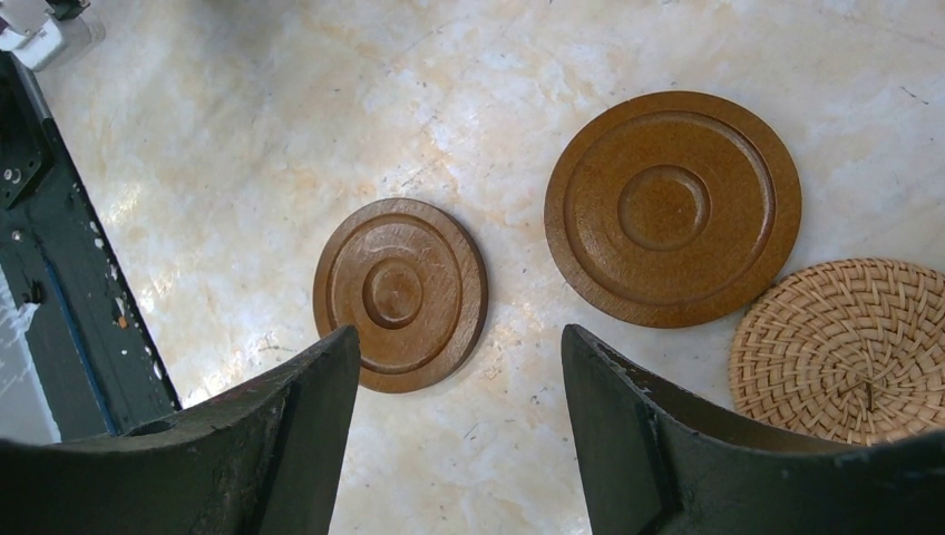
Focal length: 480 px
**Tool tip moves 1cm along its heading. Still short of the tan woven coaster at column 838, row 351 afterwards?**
Yes

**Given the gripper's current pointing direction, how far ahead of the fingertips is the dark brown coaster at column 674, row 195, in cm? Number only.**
9.0

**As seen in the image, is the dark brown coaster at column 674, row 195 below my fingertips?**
No

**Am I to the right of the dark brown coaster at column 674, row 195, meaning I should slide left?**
No

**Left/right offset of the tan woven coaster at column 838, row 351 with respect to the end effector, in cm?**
right: 15.6

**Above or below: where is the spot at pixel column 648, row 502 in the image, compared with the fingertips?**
Below

